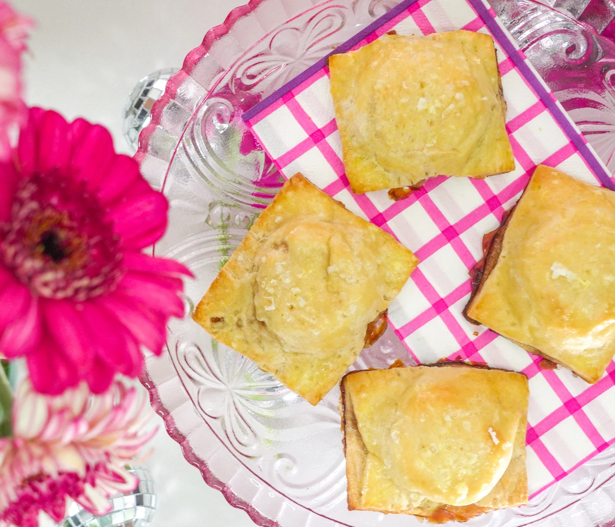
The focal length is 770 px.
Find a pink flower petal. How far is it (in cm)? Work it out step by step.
Pixel: (108, 341)
Edge pixels: (92, 302), (121, 373)
Size in pixels = sqrt((121 - 92)**2 + (373 - 302)**2) = 77 px
Physical size ~ 2.6 cm
Distance from the camera = focal length * physical size / size in pixels = 770 * 2.6 / 77 = 26.0 cm
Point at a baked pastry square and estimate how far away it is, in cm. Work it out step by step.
Pixel: (305, 288)
Edge pixels: (251, 359), (358, 218)
Size in pixels = sqrt((358 - 251)**2 + (359 - 218)**2) = 177 px
Physical size ~ 8.6 cm
Distance from the camera = focal length * physical size / size in pixels = 770 * 8.6 / 177 = 37.4 cm
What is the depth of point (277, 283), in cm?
35.9
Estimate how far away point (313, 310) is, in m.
0.36
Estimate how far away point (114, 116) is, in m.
0.42
